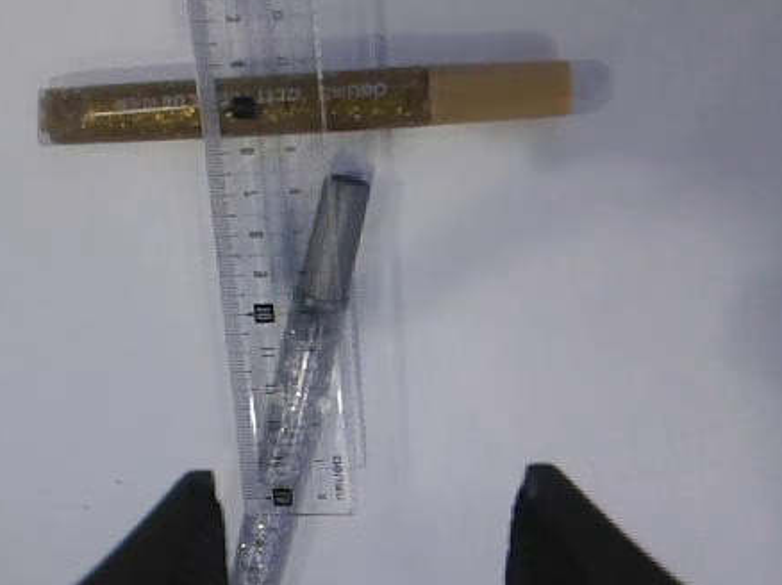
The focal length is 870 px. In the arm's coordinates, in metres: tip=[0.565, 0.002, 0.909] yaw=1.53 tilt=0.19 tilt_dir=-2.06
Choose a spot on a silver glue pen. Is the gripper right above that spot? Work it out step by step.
Silver glue pen: pixel (320, 302)
Spot straight below the gripper: (428, 265)
Offset right in the picture: about -0.026 m
Offset up in the picture: about -0.007 m
Picture right, in the arm's axes = (cos(yaw), sin(yaw)) = (cos(1.53), sin(1.53)) = (0.041, 0.999)
Picture up, in the arm's axes = (-sin(yaw), cos(yaw)) = (-0.999, 0.041)
Move = offset right * picture right + offset up * picture up = -0.026 * (0.041, 0.999) + (-0.007) * (-0.999, 0.041) = (0.006, -0.026) m
Goal = tip + move = (0.565, 0.002) + (0.006, -0.026) = (0.571, -0.024) m
Length of the move = sqrt(0.006^2 + (-0.026)^2) = 0.027 m
Lined up (within 0.02 m)? 0.027 >= 0.02, so no
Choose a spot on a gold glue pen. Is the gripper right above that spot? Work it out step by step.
Gold glue pen: pixel (407, 97)
Spot straight below the gripper: (428, 265)
Offset right in the picture: about -0.006 m
Offset up in the picture: about 0.043 m
Picture right, in the arm's axes = (cos(yaw), sin(yaw)) = (cos(1.53), sin(1.53)) = (0.041, 0.999)
Picture up, in the arm's axes = (-sin(yaw), cos(yaw)) = (-0.999, 0.041)
Move = offset right * picture right + offset up * picture up = -0.006 * (0.041, 0.999) + 0.043 * (-0.999, 0.041) = (-0.043, -0.004) m
Goal = tip + move = (0.565, 0.002) + (-0.043, -0.004) = (0.522, -0.002) m
Length of the move = sqrt((-0.043)^2 + (-0.004)^2) = 0.043 m
Lined up (within 0.02 m)? 0.043 >= 0.02, so no
